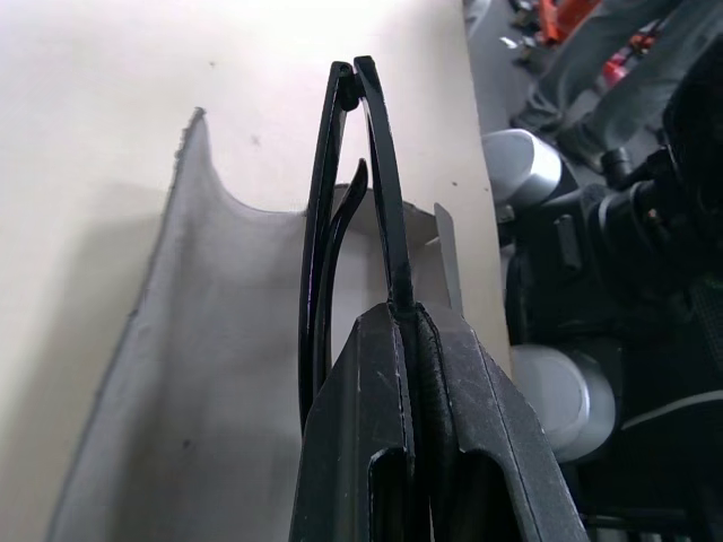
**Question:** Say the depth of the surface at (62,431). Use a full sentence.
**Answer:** Looking through the camera, the surface at (62,431) is about 4.5 inches away.

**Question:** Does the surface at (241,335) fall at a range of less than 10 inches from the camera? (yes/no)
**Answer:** yes

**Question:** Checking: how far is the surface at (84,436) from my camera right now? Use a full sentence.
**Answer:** Along the camera's viewing axis, the surface at (84,436) is 4.5 inches out.

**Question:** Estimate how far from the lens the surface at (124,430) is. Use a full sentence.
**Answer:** The image puts the surface at (124,430) at a depth of 4.7 inches.

